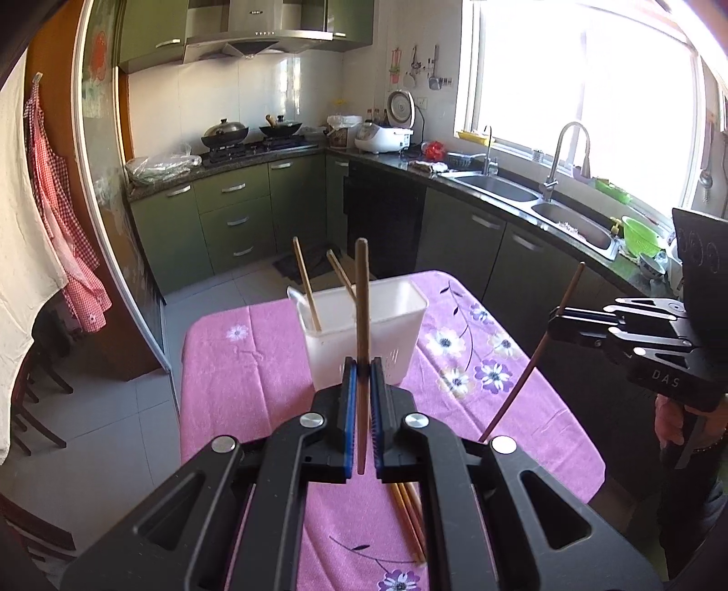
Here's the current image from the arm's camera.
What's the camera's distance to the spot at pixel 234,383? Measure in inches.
15.6
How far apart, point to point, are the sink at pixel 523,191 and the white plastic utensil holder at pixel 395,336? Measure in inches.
47.5
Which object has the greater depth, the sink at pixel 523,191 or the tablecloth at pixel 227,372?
sink
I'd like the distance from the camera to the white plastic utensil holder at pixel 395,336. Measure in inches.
12.7
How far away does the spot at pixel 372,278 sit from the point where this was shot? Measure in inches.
69.3
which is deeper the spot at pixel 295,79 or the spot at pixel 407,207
spot at pixel 295,79
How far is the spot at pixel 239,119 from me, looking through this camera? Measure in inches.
63.8
